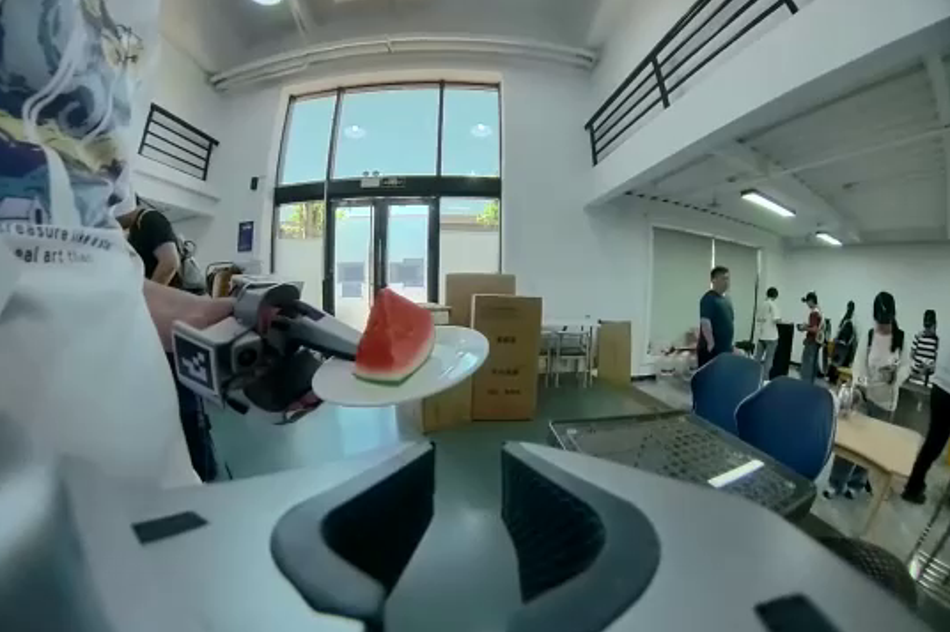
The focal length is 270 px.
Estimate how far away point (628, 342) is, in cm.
375.2
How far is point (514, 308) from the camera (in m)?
2.193
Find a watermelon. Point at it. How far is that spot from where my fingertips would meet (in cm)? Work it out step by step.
Where the fingertips would meet: at (451, 439), depth ~ 10.7 cm
Watermelon: at (396, 337), depth ~ 20.5 cm
Forward = object depth - fingertip depth = 20.5 - 10.7 = 9.8 cm
Right of the fingertips ~ -4.9 cm
Down from the fingertips ~ -3.5 cm
Distance = sqrt(forward**2 + right**2 + down**2) = sqrt(9.8**2 + (-4.9)**2 + (-3.5)**2) = 11.5 cm
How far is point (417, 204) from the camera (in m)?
3.784
